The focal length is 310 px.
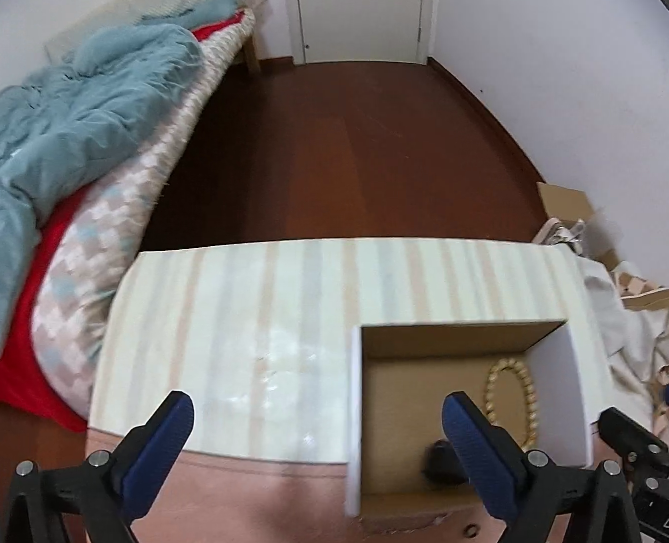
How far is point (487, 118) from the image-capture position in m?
1.296

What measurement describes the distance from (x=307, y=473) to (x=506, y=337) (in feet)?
0.631

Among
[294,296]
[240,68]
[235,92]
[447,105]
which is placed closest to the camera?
[294,296]

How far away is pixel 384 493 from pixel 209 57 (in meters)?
1.155

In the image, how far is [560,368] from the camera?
192 mm

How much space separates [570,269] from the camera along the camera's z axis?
0.307 meters

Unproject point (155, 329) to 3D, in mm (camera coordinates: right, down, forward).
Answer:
(-180, 56, 268)

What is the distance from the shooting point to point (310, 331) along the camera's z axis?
0.879 feet

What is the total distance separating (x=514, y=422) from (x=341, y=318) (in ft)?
0.622

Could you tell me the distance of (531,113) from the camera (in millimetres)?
949

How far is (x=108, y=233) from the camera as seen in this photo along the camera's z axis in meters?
0.349

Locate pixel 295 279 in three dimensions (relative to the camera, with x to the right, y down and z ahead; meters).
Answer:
(-0.038, 0.008, 0.297)

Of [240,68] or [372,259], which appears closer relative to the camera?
[372,259]

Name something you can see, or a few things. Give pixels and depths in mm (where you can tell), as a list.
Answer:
- open cardboard box (355,415): 162 mm
- teal quilt (64,130)

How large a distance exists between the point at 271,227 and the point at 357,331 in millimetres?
780

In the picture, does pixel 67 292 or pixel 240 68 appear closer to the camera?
pixel 67 292

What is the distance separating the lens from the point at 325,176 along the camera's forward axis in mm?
1052

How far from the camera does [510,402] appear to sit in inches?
8.84
